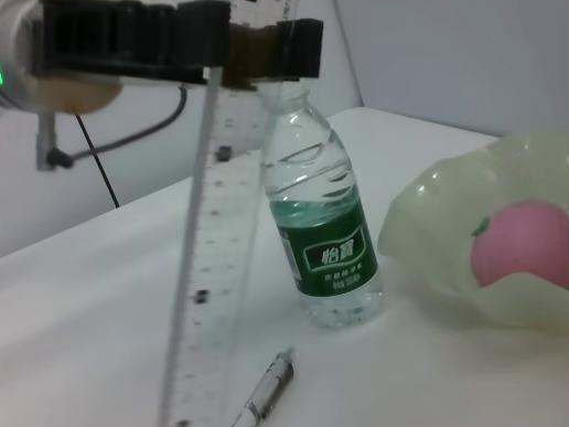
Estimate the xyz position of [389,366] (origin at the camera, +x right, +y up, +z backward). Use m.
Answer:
(0.064, -0.093, -0.408)

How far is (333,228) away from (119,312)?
0.783ft

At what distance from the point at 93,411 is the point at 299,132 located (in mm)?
234

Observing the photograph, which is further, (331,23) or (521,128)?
(331,23)

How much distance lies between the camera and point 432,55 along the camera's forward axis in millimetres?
716

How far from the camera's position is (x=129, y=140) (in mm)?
823

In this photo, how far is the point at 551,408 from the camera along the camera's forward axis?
0.345m

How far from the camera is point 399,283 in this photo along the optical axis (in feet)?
1.599

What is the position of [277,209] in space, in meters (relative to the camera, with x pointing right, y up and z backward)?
(-0.005, 0.003, -0.430)

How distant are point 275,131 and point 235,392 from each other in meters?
0.167

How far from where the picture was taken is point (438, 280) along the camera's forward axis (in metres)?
0.405

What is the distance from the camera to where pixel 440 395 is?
14.77 inches

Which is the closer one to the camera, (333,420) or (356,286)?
(333,420)

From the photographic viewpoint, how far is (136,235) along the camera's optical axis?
2.360ft

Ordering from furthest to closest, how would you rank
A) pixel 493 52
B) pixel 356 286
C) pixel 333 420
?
pixel 493 52, pixel 356 286, pixel 333 420

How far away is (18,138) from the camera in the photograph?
2.519 ft

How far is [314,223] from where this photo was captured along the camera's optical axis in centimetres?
42.1

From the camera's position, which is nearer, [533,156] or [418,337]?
[418,337]

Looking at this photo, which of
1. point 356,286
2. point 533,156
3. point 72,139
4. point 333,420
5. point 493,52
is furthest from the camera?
point 72,139

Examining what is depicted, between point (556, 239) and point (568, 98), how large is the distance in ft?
0.757

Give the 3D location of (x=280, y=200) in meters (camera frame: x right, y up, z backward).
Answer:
(-0.002, 0.008, -0.424)

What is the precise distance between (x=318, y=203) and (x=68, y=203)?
49.2cm

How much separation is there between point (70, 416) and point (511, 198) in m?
0.351
